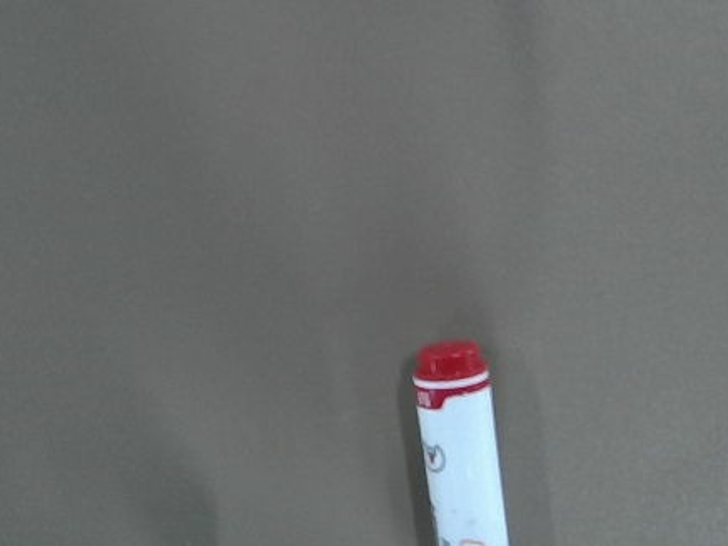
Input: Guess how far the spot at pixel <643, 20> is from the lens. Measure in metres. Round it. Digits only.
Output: 0.16
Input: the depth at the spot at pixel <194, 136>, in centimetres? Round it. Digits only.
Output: 16
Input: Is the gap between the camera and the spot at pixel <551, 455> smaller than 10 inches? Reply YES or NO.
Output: YES
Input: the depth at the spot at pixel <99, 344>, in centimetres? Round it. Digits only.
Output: 17
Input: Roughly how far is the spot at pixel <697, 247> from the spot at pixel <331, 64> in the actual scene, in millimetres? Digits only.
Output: 85
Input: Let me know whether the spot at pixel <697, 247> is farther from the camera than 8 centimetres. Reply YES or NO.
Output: YES
